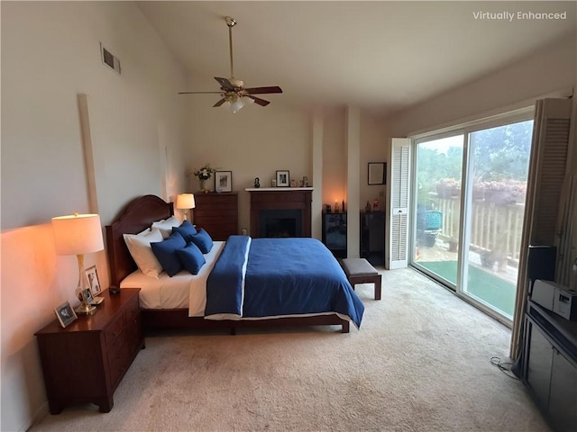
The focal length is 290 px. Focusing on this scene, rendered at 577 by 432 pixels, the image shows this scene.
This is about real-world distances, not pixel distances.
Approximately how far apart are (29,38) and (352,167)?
442 cm

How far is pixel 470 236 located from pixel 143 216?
13.0 feet

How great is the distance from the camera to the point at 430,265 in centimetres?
461

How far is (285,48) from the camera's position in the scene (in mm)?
3543

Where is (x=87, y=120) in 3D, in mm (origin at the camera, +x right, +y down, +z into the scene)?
(-1647, -788, 2367)

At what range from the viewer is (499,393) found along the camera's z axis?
2084 mm

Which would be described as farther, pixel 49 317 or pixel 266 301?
pixel 266 301

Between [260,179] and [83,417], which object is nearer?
[83,417]

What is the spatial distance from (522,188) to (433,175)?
161 centimetres

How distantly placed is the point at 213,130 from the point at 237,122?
1.59 feet

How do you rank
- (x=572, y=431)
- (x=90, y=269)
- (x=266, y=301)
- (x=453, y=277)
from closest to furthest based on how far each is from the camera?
(x=572, y=431) → (x=90, y=269) → (x=266, y=301) → (x=453, y=277)

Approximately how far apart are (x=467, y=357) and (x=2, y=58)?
3.94 metres

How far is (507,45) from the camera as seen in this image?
2535 millimetres

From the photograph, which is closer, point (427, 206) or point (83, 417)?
point (83, 417)

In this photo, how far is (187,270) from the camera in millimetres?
2945

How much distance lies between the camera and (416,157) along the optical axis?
481cm

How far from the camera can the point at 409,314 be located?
129 inches

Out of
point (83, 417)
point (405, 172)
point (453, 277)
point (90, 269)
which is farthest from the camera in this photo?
point (405, 172)

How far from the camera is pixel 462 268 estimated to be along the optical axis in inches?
145

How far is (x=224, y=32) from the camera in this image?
3494 mm

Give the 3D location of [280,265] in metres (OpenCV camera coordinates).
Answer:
(-0.08, 0.53, 3.12)

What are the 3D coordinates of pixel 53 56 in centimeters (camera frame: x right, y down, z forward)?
(-169, -115, 207)

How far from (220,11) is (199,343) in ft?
11.1
